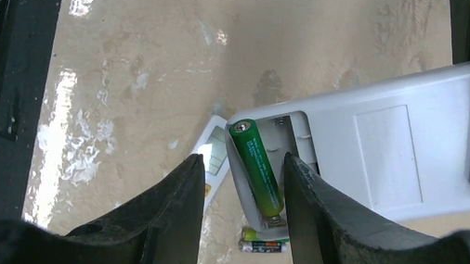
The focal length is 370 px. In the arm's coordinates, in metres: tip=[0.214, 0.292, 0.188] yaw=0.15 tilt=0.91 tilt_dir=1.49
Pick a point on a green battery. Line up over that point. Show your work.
Green battery: pixel (245, 135)
Going straight down, the gripper lands at: (244, 161)
Offset right in the picture ≈ -0.004 m
Offset up in the picture ≈ 0.011 m
Picture right, in the arm's axes = (cos(yaw), sin(yaw)) = (cos(0.15), sin(0.15)) = (0.989, 0.149)
Picture up, in the arm's axes = (-sin(yaw), cos(yaw)) = (-0.149, 0.989)
Move = offset right * picture right + offset up * picture up = -0.004 * (0.989, 0.149) + 0.011 * (-0.149, 0.989) = (-0.006, 0.010) m
New position = tip + move = (0.214, 0.292) + (-0.006, 0.010) = (0.208, 0.302) m
Length of the move = sqrt((-0.006)^2 + 0.010^2) = 0.012 m
Already lined up (within 0.02 m)? 0.012 < 0.02, so yes
